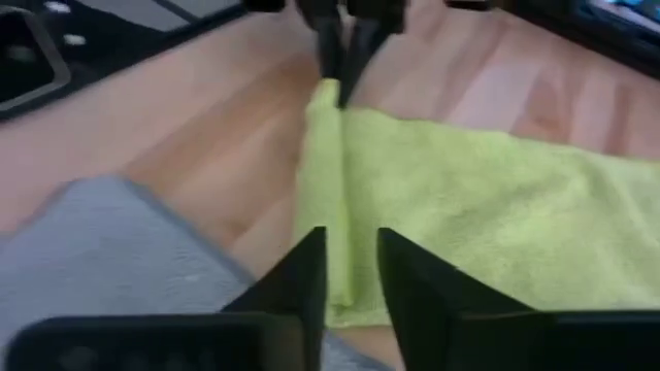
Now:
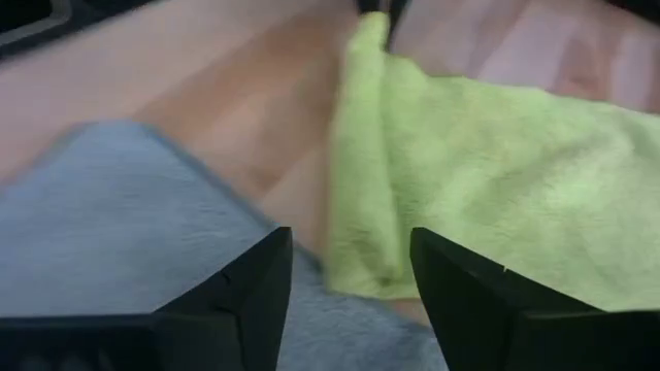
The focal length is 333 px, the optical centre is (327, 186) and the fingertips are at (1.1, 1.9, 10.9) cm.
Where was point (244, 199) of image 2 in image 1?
[217, 246]
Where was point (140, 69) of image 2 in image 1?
[131, 124]
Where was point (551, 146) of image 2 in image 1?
[508, 187]
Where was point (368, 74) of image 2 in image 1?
[326, 129]
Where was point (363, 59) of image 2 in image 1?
[320, 117]
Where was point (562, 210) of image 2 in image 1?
[513, 248]
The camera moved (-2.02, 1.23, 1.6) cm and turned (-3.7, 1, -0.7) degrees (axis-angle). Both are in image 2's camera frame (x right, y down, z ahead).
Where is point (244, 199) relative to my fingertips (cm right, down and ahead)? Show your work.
Same point in image 1: (217, 246)
Lens distortion: small
With the camera's turn undone = (217, 246) rotated by (3.7, -1, 0.7) degrees = (211, 223)
Shift in x = 211 - 244 = -33 px
Pixels from centre = 211 - 327 = -116 px
Depth = (focal length × move right - pixels from centre × move ahead) / shift = (333 × (-2.02) - (-116) × 1.6) / (-33) = (-672.66 - (-185.6)) / (-33) = -487.06 / (-33) = 14.8 cm
Right of the camera = (x - centre x) × depth / focal length = (244 - 327) × 14.8 / 333 = -3.7 cm
Down from the camera = (y - centre y) × depth / focal length = (199 - 186) × 14.8 / 333 = 0.6 cm
Offset = (right, down, depth) - fingertips = (-3.7, 0.6, 14.8) - (1.1, 1.9, 10.9) = (-4.8, -1.3, 3.9) cm
Would closing now pinch that exact spot? no
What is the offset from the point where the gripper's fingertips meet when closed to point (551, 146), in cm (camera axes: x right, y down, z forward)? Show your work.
Same point in image 1: (508, 187)
Lens distortion: small
With the camera's turn undone = (508, 187) rotated by (3.7, -1, 0.7) degrees = (501, 168)
Shift in x = 501 - 551 = -50 px
Pixels from centre = 501 - 327 = 174 px
Depth = (focal length × move right - pixels from centre × move ahead) / shift = (333 × (-2.02) - 174 × 1.6) / (-50) = (-672.66 - 278.4) / (-50) = -951.06 / (-50) = 19.0 cm
Right of the camera = (x - centre x) × depth / focal length = (551 - 327) × 19.0 / 333 = 12.8 cm
Down from the camera = (y - centre y) × depth / focal length = (146 - 186) × 19.0 / 333 = -2.3 cm
Offset = (right, down, depth) - fingertips = (12.8, -2.3, 19.0) - (1.1, 1.9, 10.9) = (11.7, -4.2, 8.1) cm
Would closing now pinch that exact spot? no
